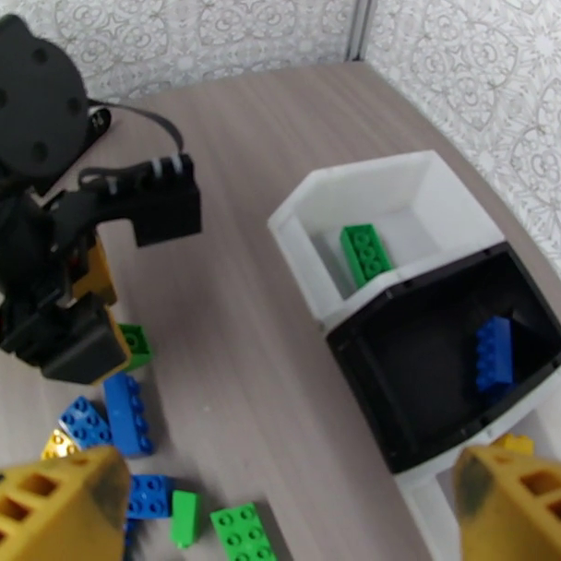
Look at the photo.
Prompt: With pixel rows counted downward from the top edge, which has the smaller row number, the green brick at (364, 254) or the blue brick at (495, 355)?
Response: The green brick

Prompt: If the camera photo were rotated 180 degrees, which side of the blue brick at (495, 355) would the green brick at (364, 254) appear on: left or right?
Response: Right

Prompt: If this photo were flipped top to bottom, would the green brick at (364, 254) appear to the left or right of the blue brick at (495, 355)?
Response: Left

